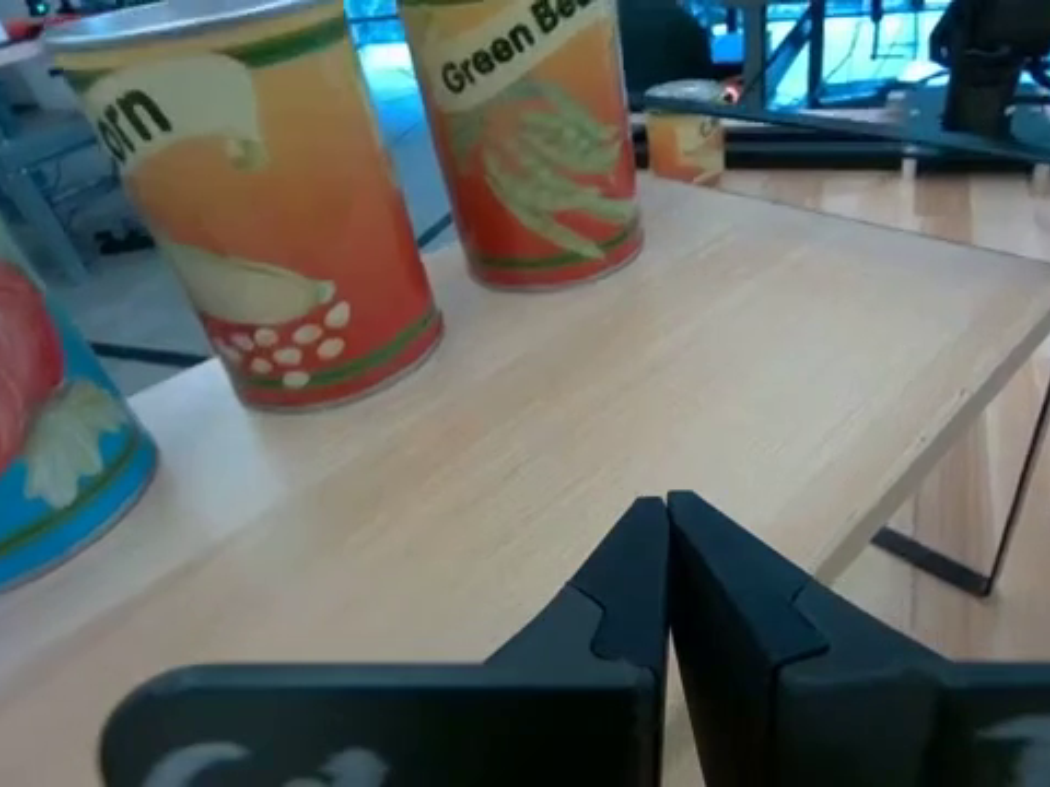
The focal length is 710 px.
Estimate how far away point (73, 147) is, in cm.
289.9
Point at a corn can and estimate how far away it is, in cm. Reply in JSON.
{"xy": [217, 79], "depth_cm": 15.0}
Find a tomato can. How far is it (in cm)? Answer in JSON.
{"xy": [22, 449], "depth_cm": 15.3}
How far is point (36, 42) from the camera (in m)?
2.54
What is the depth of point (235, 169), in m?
0.16
